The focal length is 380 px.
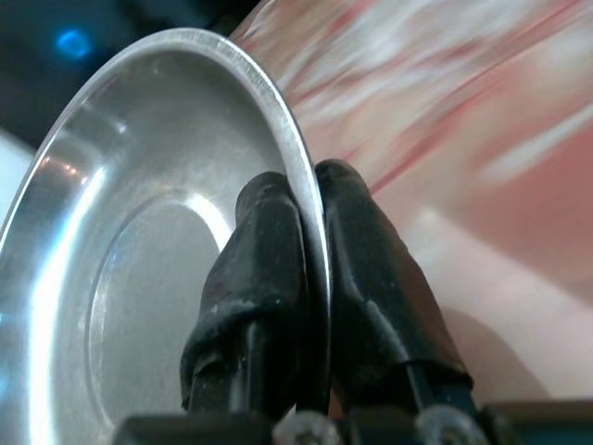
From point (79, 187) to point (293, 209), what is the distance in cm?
15.8

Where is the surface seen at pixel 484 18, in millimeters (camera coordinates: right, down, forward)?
(129, -138, 258)

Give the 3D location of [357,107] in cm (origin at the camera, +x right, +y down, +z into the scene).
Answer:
(4.8, -8.8, 29.9)

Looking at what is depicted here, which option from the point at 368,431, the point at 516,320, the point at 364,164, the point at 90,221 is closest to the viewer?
the point at 368,431

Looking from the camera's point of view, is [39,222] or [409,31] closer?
[39,222]

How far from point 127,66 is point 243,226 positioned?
110 mm

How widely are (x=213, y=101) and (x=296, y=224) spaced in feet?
0.26

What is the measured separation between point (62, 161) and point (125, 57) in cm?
7.3

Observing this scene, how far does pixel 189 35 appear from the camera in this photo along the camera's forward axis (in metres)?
0.12

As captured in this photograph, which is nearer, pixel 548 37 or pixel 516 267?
pixel 516 267

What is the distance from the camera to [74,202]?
188 millimetres

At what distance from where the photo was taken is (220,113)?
13.2 centimetres

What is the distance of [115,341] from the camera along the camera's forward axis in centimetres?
15.8

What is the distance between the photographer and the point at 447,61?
25.7 centimetres

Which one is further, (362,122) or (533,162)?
(362,122)

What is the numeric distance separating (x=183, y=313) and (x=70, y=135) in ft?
0.35

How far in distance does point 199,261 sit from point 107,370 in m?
0.07

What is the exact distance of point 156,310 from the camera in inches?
5.66

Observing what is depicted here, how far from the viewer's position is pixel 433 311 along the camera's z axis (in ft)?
0.22

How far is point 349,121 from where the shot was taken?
294 mm

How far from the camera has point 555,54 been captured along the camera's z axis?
8.03 inches

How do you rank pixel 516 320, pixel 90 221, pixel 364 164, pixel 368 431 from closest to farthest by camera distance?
pixel 368 431
pixel 516 320
pixel 90 221
pixel 364 164

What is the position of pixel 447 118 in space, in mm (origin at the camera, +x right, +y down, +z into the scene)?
(92, -60, 227)
